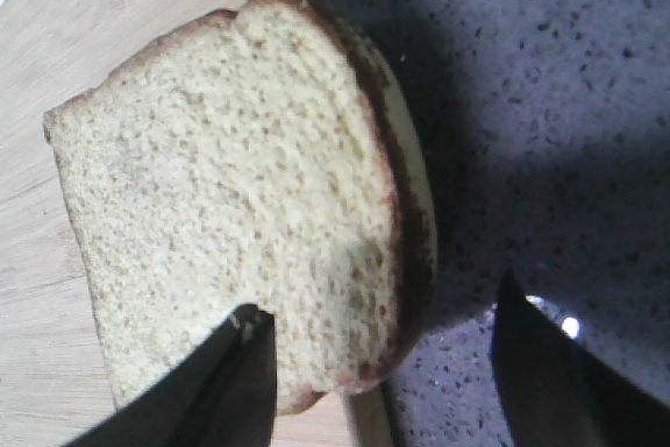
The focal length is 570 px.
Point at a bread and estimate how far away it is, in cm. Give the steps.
Position in the image: (241, 167)
Edges: (201, 19), (302, 409)
Size in pixels = sqrt((302 - 201)^2 + (409 - 19)^2) = 403 px
Actual size ≈ 10.7 cm
Distance = focal length * actual size / size in pixels = 570 * 10.7 / 403 = 15.1 cm
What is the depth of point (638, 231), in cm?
13.0
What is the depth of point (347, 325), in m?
0.139
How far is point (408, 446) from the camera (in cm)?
17.4
